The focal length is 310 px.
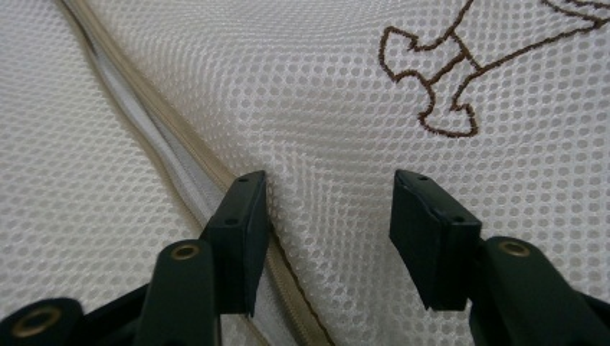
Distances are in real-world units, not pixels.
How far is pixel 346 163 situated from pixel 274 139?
0.03 m

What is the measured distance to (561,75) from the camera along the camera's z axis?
0.399 feet

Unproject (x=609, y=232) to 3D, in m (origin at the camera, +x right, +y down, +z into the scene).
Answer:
(0.098, 0.019, 0.100)

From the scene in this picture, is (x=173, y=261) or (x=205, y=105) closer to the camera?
(x=173, y=261)

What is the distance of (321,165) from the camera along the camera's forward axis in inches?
5.26

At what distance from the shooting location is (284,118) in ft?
0.44

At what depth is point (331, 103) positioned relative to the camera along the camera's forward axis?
0.13 metres

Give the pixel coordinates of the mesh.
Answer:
(302, 87)

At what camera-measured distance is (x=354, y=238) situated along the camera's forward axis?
12.0cm

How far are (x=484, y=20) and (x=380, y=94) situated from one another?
62 millimetres

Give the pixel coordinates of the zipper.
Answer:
(144, 123)

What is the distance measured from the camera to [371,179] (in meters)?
0.13

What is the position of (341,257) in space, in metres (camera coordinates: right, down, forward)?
(0.014, 0.031, 0.116)

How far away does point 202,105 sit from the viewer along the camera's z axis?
0.14 metres

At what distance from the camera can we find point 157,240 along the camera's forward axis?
12.5 cm

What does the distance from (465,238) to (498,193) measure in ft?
0.21

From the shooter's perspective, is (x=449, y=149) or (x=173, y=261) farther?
(x=449, y=149)

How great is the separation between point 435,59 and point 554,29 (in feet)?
0.17
